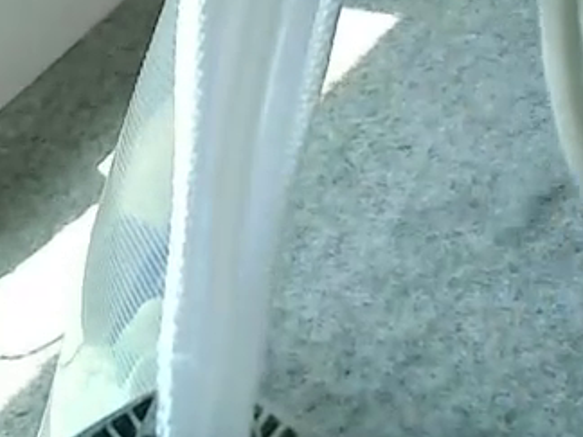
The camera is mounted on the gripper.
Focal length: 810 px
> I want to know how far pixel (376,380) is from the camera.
26.2 cm
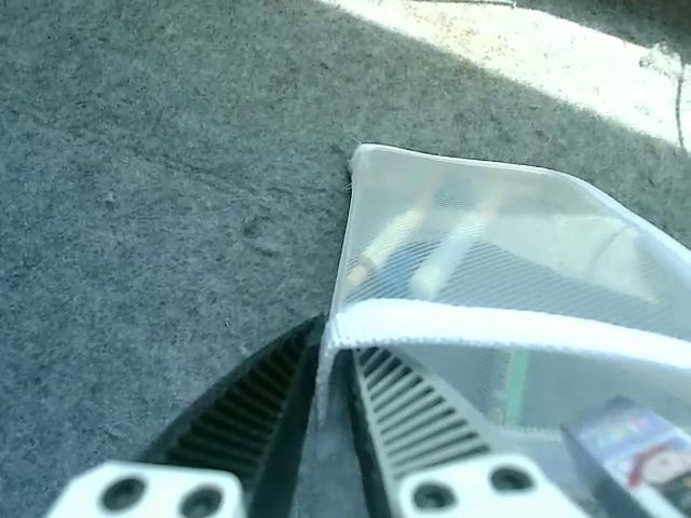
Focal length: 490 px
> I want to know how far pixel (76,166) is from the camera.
28.4 cm
